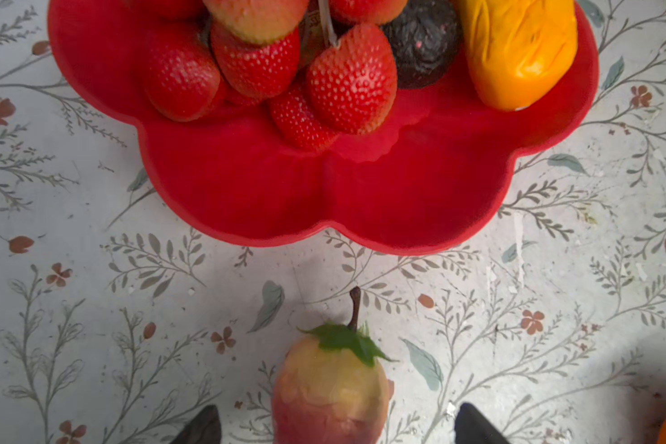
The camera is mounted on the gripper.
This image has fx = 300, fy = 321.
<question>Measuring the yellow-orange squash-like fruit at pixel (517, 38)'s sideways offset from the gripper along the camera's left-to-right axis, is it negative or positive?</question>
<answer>positive</answer>
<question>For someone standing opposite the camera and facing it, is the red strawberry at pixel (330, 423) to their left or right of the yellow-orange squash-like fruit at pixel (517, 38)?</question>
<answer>right</answer>
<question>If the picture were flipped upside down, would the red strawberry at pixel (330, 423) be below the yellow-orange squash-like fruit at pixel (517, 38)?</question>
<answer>no</answer>
